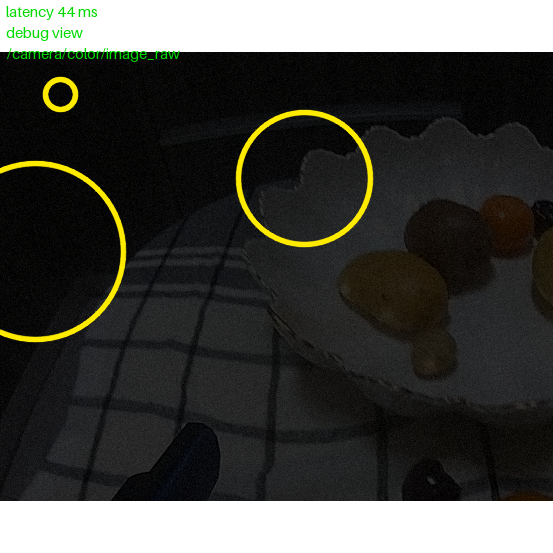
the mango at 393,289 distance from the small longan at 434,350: 4.5 cm.
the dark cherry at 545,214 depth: 29.0 cm.
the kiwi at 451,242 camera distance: 26.4 cm.
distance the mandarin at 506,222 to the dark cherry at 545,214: 4.0 cm.
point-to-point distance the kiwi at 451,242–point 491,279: 5.0 cm.
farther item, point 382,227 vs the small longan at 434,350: Point 382,227.
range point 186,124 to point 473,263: 70.8 cm.
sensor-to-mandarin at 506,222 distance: 28.4 cm.
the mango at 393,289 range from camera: 25.5 cm.
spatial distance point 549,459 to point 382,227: 21.8 cm.
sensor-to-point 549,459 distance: 18.8 cm.
